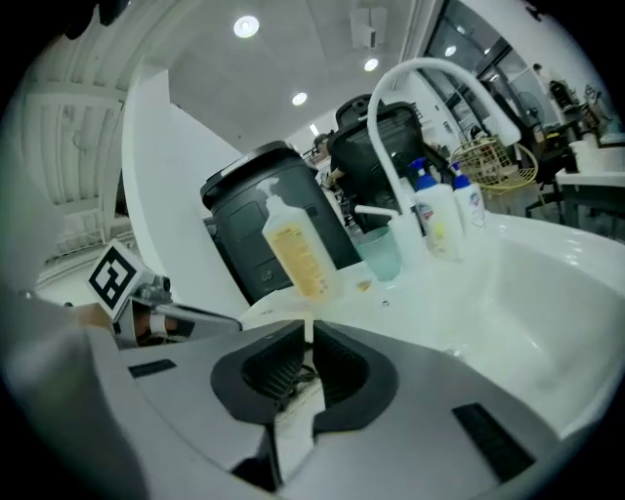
### How far away does the spot at column 413, row 315 sit from the point where this was shot? Reply in plain English.
Judging by eye, the spot at column 413, row 315 is 9.9 inches from the camera.

### How far away does the spot at column 424, row 339 sit from the point where this was shot? Reply in plain English.
Judging by eye, the spot at column 424, row 339 is 9.3 inches from the camera.

### How far away does the spot at column 380, row 262 sit from the point where this was shot? Reply in plain English.
Judging by eye, the spot at column 380, row 262 is 11.4 inches from the camera.

